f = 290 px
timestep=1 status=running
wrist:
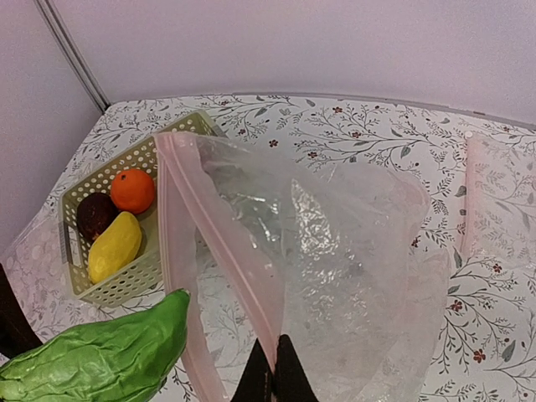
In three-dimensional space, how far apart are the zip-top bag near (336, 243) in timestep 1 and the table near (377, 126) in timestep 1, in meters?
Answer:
0.262
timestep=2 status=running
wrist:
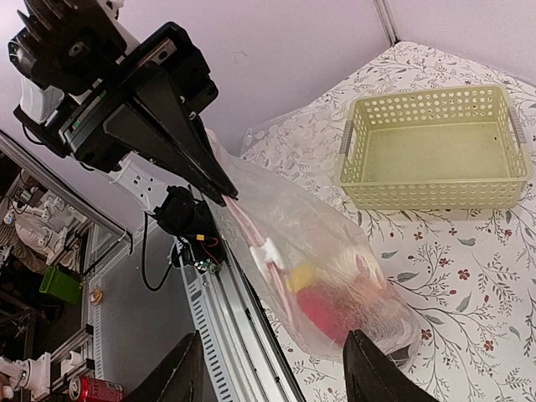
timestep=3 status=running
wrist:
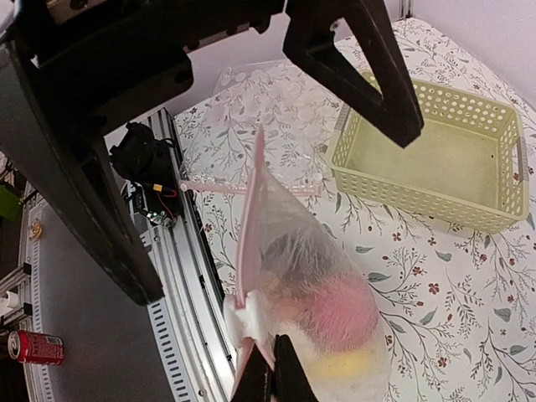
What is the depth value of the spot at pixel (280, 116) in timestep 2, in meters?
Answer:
0.772
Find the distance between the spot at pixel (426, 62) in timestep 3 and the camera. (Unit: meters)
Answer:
0.518
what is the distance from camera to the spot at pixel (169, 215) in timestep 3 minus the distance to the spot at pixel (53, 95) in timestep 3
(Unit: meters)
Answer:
0.419
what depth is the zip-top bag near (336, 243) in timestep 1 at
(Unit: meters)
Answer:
0.336
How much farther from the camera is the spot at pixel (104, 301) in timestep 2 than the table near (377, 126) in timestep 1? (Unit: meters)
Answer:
0.217
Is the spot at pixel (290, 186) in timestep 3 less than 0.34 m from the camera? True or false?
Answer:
False
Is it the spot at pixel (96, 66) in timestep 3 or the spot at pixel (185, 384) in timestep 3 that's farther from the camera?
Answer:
spot at pixel (185, 384) in timestep 3
